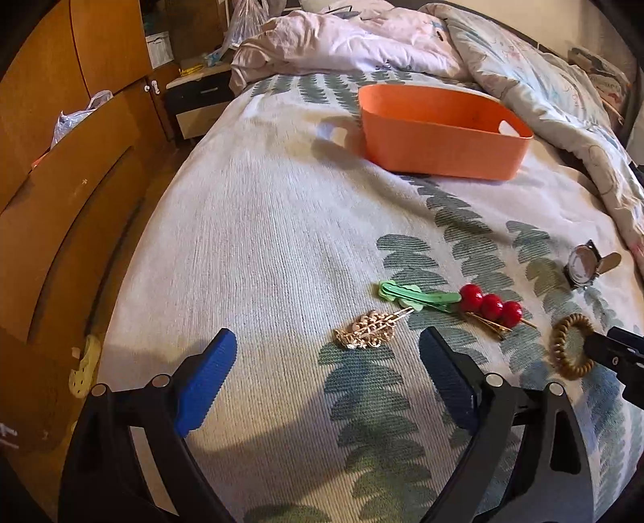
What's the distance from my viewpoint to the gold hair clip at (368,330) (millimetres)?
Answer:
143 mm.
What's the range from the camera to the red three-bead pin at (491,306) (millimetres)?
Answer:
138 mm.
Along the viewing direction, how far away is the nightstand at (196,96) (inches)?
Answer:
36.4 in.
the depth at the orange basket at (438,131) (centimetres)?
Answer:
18.3 cm.
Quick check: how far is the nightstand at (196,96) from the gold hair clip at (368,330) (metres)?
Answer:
1.345 m.
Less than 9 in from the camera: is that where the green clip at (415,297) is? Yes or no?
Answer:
Yes.
